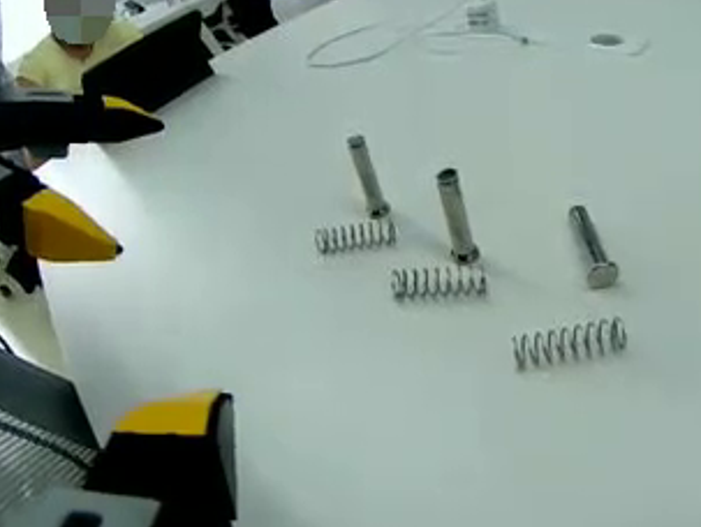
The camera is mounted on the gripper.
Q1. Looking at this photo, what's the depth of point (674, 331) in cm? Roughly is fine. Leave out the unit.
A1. 19

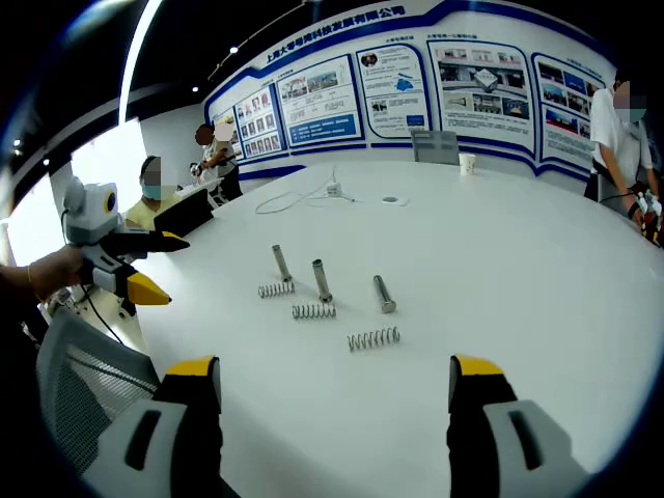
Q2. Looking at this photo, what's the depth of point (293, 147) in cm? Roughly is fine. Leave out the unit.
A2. 279

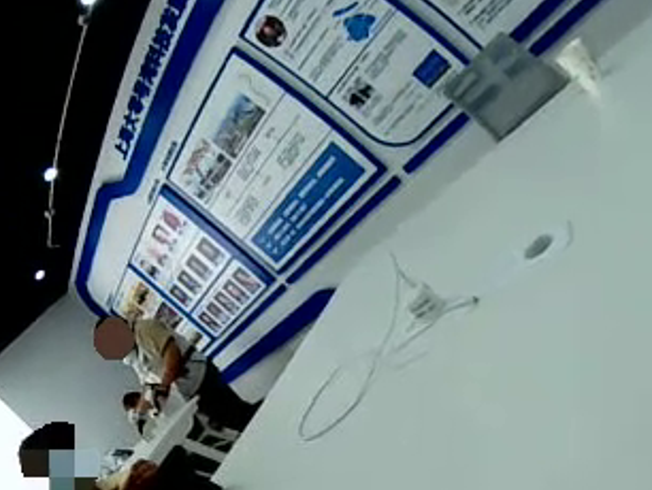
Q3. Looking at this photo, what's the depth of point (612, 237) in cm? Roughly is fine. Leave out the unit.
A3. 36

